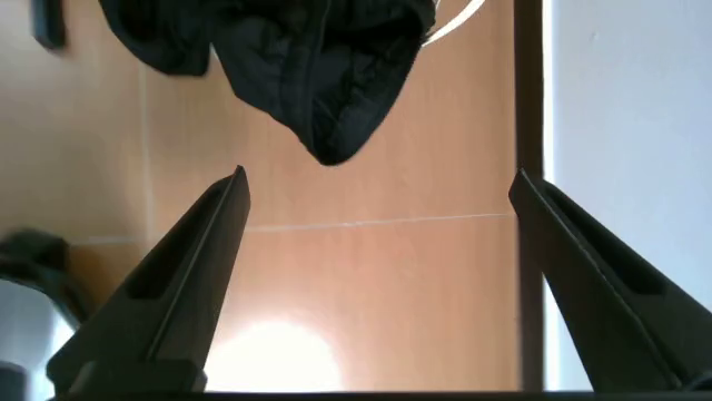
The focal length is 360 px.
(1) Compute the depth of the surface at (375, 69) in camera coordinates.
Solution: Along the camera's viewing axis, the surface at (375, 69) is 41.0 cm out.
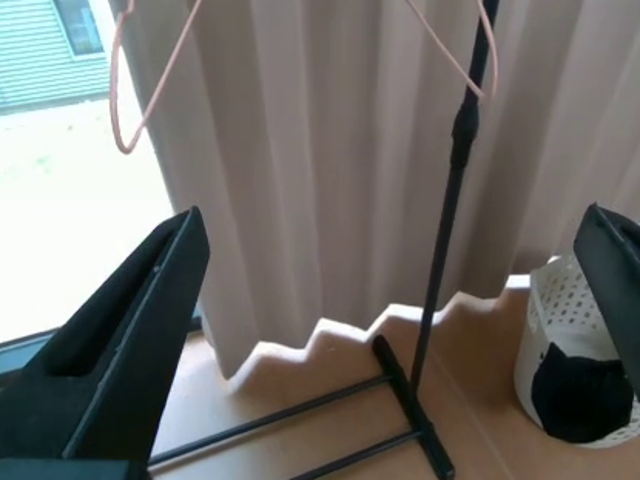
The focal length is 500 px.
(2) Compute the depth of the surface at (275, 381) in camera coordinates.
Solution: Along the camera's viewing axis, the surface at (275, 381) is 132.9 cm out.
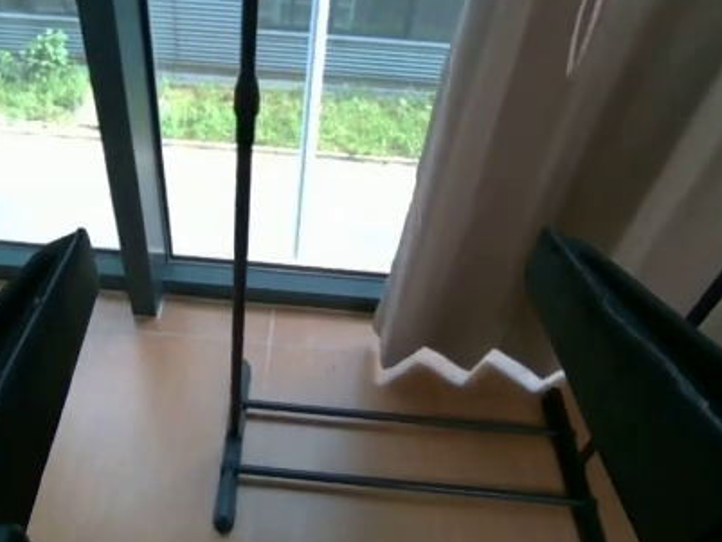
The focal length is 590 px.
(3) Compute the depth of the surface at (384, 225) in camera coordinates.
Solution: Along the camera's viewing axis, the surface at (384, 225) is 148.2 cm out.
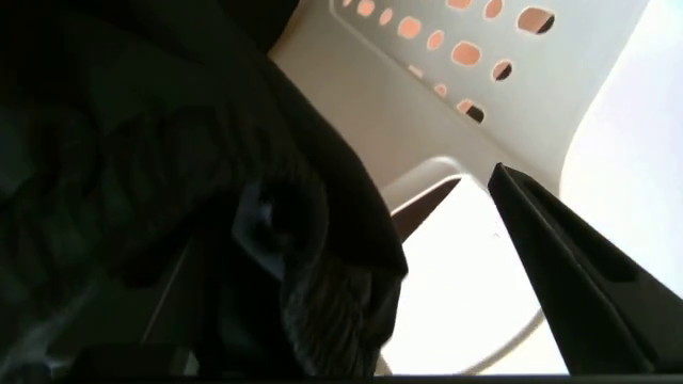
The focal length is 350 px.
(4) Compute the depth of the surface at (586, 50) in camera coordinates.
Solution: Along the camera's viewing axis, the surface at (586, 50) is 23.1 cm out.
